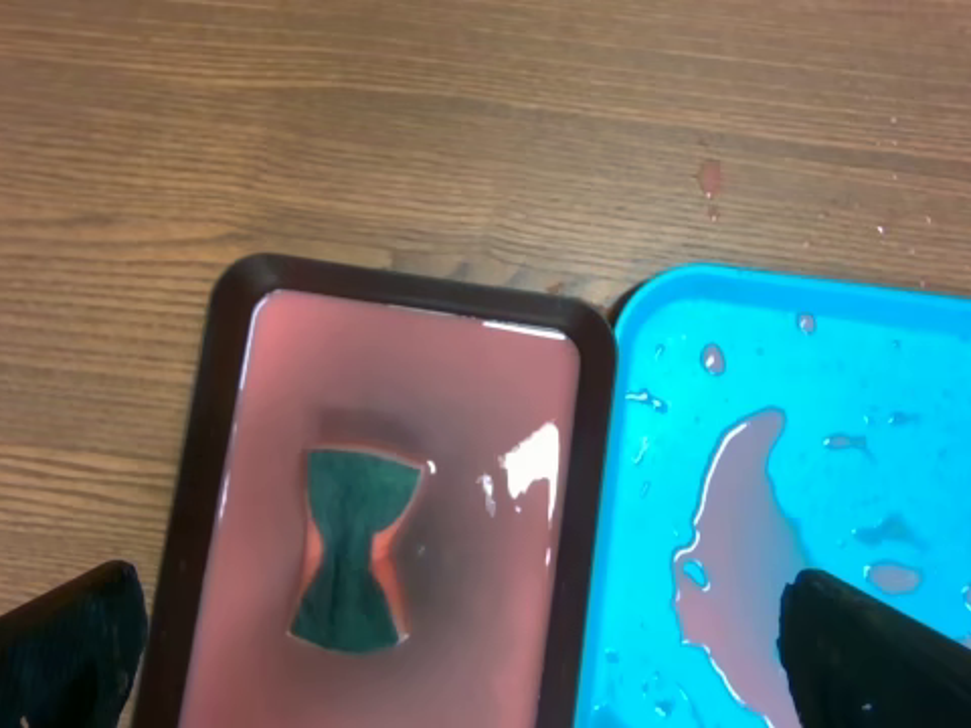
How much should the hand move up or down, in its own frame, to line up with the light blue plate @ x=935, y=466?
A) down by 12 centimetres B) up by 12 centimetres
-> A
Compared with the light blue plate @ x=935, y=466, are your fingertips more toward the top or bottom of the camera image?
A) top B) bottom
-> B
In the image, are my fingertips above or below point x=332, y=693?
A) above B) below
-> A
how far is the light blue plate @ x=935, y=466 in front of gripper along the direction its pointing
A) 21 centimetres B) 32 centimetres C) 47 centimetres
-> A
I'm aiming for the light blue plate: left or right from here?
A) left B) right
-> B
